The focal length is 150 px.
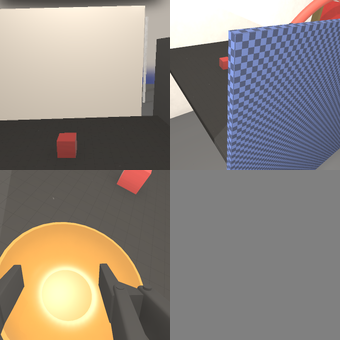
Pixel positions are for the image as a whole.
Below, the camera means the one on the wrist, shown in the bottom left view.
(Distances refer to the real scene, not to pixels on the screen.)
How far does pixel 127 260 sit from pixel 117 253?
0.049 feet

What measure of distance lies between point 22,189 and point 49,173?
0.074m

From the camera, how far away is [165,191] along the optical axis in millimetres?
407

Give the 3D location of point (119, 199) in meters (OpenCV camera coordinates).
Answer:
(0.071, -0.115, 0.322)

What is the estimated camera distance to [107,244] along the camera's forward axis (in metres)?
0.195

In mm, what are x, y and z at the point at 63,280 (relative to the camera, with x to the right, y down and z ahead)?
(-26, 31, 186)

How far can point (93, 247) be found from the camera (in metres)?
0.201

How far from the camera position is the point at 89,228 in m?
0.190

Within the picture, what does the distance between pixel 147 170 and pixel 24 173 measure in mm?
241

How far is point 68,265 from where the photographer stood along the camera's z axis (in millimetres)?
199

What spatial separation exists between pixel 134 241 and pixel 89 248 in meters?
0.106

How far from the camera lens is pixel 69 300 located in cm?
17.7

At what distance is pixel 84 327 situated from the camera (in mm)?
166

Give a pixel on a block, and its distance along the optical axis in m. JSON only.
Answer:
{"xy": [133, 179], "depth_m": 0.332}

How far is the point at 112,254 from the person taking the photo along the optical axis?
0.644 feet

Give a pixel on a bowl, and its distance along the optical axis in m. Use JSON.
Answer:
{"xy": [62, 282], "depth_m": 0.185}
